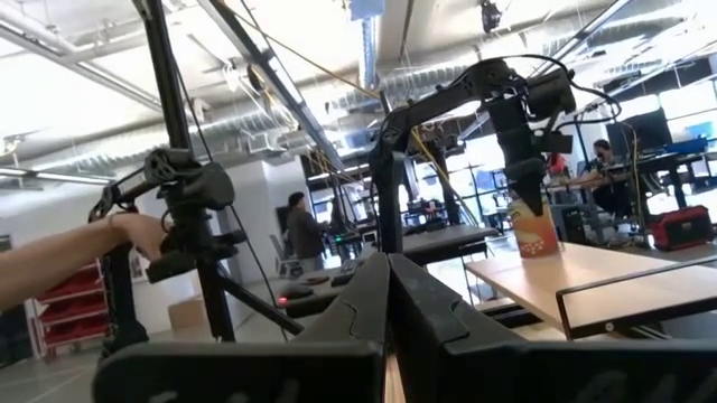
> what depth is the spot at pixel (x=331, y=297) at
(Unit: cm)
Its depth is about 116.0 centimetres.
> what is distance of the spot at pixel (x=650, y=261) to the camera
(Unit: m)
I'd estimate 0.464 metres.
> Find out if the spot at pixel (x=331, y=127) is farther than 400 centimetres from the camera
yes
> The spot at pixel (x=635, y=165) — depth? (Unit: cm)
Close to 377.4 centimetres.
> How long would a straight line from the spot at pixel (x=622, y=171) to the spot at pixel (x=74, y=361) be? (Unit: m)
I get 6.585 metres.
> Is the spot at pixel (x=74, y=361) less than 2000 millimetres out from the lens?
no
